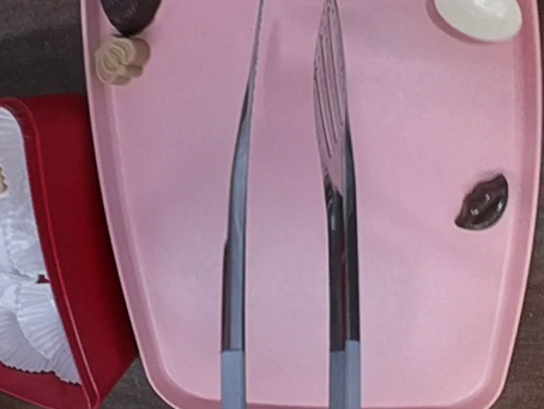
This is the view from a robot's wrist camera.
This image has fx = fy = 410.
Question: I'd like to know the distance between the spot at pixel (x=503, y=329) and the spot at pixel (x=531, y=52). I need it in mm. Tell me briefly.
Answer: Roughly 146 mm in a straight line.

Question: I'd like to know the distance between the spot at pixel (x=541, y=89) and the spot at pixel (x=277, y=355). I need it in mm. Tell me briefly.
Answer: Roughly 200 mm in a straight line.

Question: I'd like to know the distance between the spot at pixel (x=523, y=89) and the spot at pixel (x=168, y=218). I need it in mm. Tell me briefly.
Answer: Roughly 193 mm in a straight line.

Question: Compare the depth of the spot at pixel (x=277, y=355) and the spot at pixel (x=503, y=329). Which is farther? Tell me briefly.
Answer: The spot at pixel (x=277, y=355) lies farther out.

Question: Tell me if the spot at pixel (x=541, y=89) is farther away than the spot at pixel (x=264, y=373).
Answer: No.

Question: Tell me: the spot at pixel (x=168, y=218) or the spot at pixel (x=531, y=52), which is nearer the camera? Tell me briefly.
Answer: The closer one is the spot at pixel (x=531, y=52).

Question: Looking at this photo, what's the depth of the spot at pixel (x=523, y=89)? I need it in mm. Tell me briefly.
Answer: Around 161 mm.

